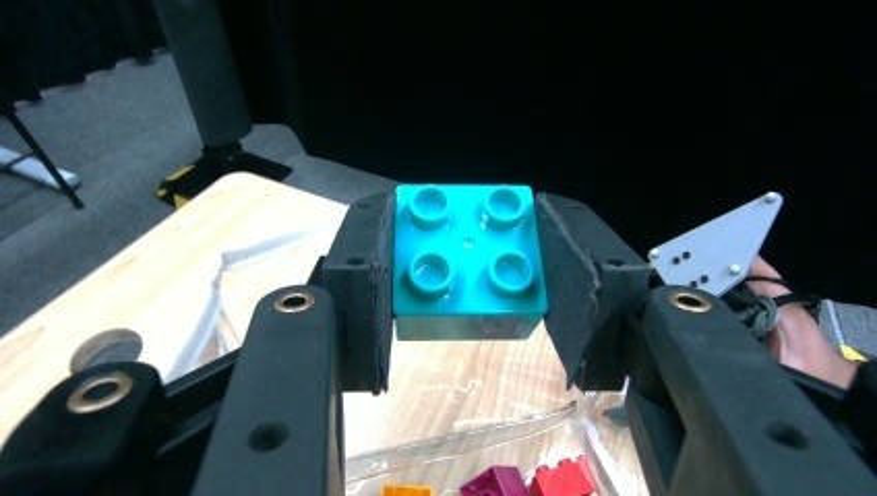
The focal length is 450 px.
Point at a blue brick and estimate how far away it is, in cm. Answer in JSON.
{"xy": [466, 265], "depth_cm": 11.2}
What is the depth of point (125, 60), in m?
2.248
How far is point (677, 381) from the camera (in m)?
0.064
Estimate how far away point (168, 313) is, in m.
0.387
